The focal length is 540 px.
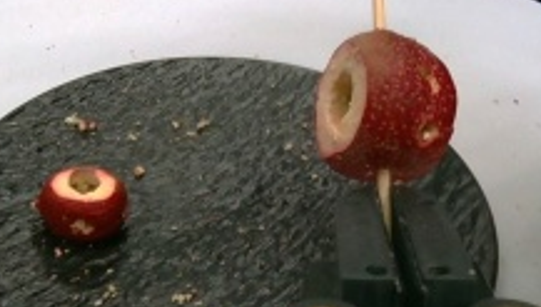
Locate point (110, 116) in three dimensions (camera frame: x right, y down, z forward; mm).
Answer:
(-72, -16, 261)

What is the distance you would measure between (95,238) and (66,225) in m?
0.01

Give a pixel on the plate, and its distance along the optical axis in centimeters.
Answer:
(213, 190), 23.6 centimeters

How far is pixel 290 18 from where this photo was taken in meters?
0.41

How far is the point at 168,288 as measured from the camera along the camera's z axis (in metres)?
0.19

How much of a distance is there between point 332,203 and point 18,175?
0.13m

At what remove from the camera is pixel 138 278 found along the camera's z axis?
7.59 inches

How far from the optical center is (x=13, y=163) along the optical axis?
225mm

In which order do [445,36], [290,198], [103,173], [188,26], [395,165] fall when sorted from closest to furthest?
[395,165] → [103,173] → [290,198] → [188,26] → [445,36]

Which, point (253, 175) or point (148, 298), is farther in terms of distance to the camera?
point (253, 175)

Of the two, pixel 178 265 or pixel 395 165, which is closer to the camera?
pixel 395 165

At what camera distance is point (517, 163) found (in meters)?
0.29

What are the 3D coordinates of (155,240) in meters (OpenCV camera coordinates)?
(-0.043, 0.033, 0.209)

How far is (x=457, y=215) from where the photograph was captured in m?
0.22

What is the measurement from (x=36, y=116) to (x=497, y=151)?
0.766 feet

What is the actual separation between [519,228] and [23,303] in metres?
0.21

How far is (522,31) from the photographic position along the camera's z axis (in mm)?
437

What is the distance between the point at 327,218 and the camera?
0.23m
